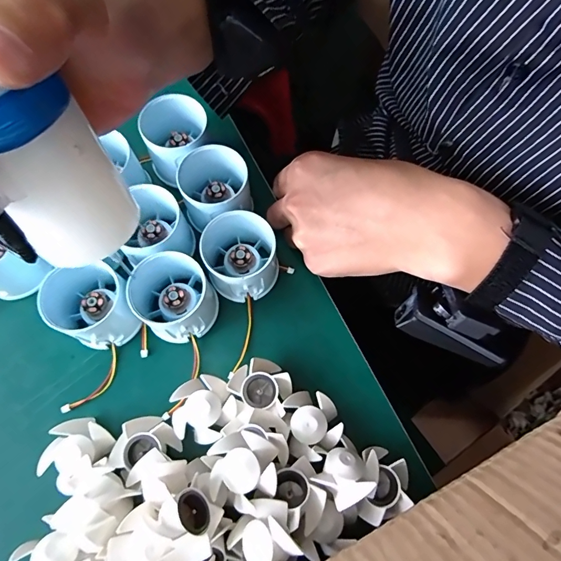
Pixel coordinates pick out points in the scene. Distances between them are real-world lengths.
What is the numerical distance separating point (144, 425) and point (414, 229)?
22.2 cm

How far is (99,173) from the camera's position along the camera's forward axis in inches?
6.74

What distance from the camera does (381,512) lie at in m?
0.247

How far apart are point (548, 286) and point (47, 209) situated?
0.872 feet

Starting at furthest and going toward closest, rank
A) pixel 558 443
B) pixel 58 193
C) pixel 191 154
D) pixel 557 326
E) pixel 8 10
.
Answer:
pixel 191 154 > pixel 557 326 > pixel 558 443 > pixel 58 193 > pixel 8 10

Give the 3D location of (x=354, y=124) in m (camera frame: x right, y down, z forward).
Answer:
(0.108, -0.228, 0.575)

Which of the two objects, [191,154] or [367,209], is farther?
[191,154]

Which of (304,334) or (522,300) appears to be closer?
(522,300)

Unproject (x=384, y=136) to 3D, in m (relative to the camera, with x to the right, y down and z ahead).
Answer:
(0.129, -0.179, 0.489)

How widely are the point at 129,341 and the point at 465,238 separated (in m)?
0.242

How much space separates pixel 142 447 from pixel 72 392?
68mm

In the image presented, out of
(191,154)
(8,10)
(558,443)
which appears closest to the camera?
(8,10)

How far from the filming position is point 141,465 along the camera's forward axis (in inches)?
9.84

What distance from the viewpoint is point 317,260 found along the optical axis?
0.269 metres

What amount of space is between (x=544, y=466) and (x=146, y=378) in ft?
0.829

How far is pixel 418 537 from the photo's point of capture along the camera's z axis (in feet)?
0.638

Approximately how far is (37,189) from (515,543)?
0.255m

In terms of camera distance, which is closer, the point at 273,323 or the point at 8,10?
the point at 8,10

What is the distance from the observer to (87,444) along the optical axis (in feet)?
0.853

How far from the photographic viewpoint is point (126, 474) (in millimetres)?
251

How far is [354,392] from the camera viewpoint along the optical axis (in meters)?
0.289

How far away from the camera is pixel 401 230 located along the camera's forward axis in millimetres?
240

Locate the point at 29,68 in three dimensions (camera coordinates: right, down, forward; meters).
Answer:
(-0.078, -0.066, 0.122)
